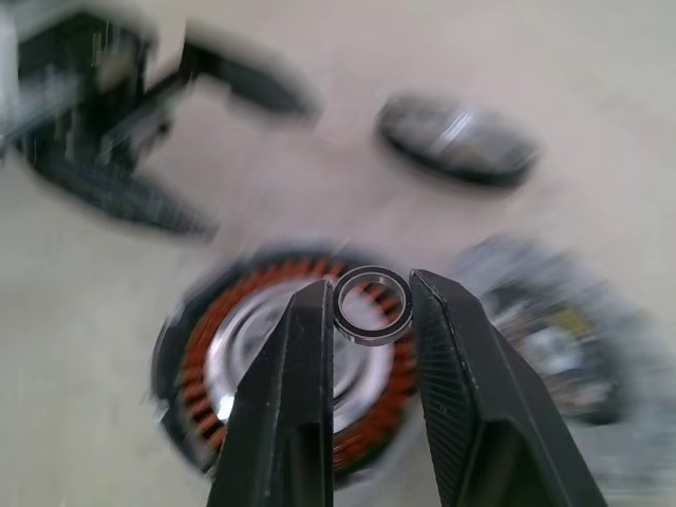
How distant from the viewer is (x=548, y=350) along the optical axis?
0.153 m

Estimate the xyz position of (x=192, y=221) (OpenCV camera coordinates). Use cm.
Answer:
(-5.1, -1.1, 15.4)

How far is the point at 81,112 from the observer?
0.166 meters

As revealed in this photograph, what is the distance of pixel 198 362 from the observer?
14.1cm

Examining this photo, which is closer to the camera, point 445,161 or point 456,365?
point 456,365

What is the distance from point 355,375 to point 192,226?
0.080m

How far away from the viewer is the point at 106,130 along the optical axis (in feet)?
0.582

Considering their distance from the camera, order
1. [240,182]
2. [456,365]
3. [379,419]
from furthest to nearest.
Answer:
1. [240,182]
2. [379,419]
3. [456,365]

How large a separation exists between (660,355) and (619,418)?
0.119 ft

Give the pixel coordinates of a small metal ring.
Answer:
[373, 306]

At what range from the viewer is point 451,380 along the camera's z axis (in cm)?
6.6

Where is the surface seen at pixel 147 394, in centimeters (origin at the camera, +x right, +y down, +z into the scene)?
(-6.8, 5.2, 15.3)

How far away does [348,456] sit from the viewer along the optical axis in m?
0.123

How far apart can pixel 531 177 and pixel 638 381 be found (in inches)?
4.55

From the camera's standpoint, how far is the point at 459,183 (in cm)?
22.2

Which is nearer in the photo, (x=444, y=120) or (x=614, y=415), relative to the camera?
(x=614, y=415)

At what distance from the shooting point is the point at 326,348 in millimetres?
72

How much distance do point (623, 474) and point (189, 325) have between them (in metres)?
0.149
